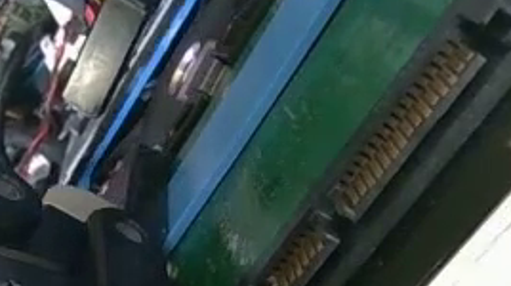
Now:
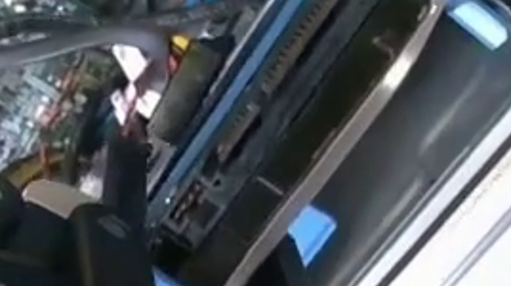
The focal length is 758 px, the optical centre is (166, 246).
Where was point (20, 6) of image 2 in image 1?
out of view
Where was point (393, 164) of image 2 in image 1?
hidden
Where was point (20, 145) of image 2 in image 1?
out of view
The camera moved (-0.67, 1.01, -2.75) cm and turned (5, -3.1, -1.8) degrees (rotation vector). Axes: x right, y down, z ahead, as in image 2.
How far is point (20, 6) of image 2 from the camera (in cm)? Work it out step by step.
In image 1: out of view, so can't triangulate
Depth ≈ 34.3 cm
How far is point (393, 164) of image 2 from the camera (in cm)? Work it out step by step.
In image 1: hidden, so can't triangulate
Depth ≈ 25.7 cm
